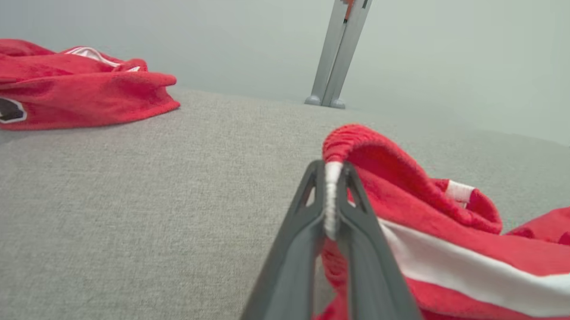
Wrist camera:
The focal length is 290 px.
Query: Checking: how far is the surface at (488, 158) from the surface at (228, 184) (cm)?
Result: Approximately 37.2 cm.
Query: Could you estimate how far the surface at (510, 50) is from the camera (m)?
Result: Estimated at 0.669 m.
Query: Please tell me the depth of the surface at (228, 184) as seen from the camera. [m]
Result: Around 0.264 m.
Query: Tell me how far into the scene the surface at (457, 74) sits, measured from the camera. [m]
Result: About 0.708 m.
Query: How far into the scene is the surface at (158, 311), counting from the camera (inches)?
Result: 7.1 in.
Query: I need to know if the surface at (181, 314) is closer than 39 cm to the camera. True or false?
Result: true
